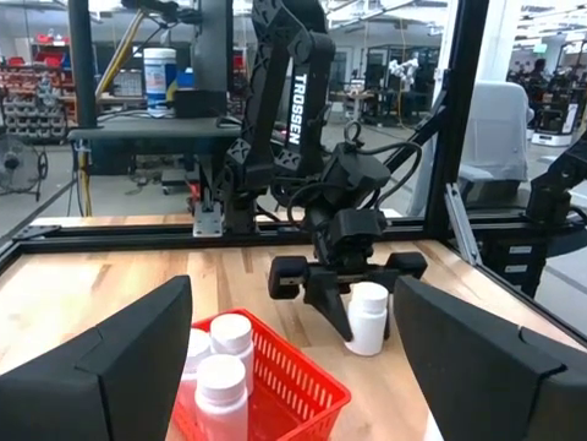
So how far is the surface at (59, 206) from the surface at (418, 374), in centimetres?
roughly 372.0 cm
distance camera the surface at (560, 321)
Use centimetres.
roughly 51.2 cm
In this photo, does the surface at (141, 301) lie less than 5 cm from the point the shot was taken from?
no
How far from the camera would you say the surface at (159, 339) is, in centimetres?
roughly 7.7 cm
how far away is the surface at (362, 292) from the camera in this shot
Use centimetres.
roughly 41.9 cm
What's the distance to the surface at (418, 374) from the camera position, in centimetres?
roughly 9.6 cm
